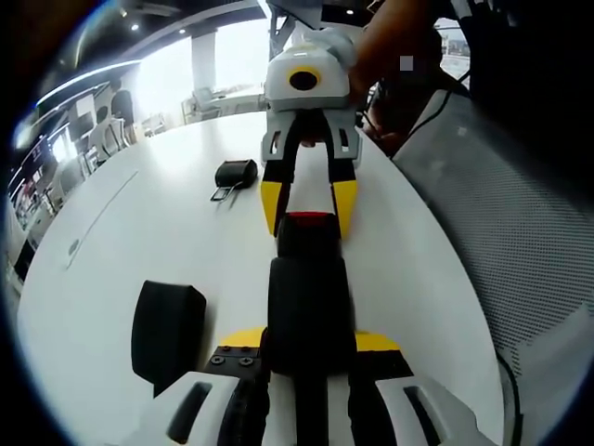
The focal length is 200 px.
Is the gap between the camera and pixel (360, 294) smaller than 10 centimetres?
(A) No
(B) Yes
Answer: (A)
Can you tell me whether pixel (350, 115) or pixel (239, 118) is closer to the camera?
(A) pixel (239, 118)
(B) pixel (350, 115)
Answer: (B)
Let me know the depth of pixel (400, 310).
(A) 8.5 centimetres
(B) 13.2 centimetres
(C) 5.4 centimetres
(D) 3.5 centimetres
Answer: (B)
